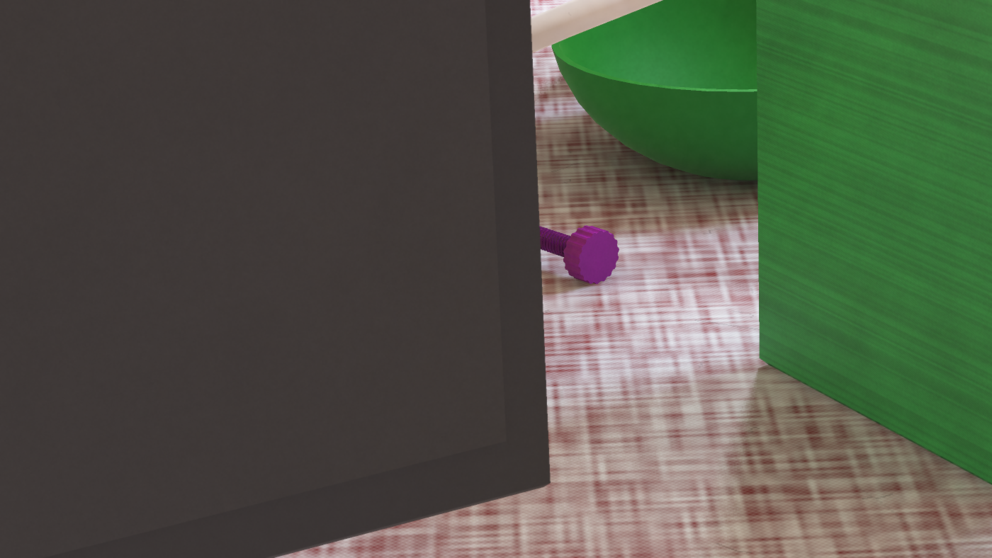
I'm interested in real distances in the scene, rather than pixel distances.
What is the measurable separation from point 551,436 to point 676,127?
0.701 ft

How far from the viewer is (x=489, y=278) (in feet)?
1.432

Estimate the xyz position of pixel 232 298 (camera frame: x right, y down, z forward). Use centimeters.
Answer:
(-4.5, 0.3, 41.4)

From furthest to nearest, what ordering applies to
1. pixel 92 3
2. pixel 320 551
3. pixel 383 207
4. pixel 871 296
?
pixel 871 296 → pixel 320 551 → pixel 383 207 → pixel 92 3

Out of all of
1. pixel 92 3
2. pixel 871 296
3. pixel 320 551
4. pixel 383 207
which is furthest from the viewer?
pixel 871 296

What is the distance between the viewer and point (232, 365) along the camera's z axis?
0.418 m

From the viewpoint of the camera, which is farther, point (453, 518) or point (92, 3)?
point (453, 518)

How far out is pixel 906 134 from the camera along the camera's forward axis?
67.8cm

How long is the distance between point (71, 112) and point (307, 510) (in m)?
0.087

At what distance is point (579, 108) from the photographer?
1.046 m

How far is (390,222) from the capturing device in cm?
42.4

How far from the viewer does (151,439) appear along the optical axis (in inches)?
16.33

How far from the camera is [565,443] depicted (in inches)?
28.34

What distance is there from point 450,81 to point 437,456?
2.75 inches

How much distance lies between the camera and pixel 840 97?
2.303ft

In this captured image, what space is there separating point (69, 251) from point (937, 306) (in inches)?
13.54

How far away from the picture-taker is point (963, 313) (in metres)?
0.672

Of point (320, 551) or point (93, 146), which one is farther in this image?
point (320, 551)

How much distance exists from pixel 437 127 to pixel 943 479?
1.009 ft

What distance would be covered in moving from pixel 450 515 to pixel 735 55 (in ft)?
1.315

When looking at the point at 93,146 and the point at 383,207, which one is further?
the point at 383,207

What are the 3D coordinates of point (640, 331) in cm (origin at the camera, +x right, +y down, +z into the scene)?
(4.8, 1.7, 80.1)

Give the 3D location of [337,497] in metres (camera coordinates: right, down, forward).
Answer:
(-0.028, 0.039, 0.436)
